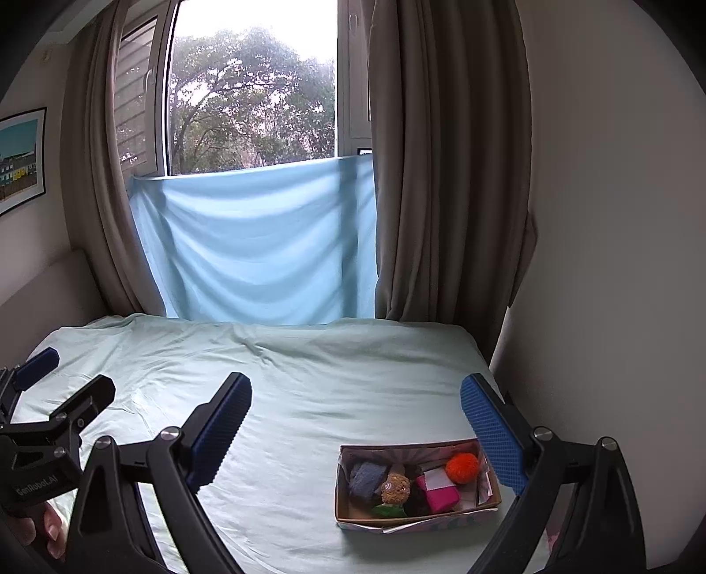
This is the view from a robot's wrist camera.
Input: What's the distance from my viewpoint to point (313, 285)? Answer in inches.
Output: 47.8 in
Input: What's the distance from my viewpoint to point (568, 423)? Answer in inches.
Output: 20.8 in
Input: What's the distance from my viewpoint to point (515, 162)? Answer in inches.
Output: 27.8 in
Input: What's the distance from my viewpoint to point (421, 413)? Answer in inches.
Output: 26.6 in
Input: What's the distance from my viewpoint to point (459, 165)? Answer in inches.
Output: 29.7 in
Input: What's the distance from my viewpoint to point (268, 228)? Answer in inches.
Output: 42.8 in
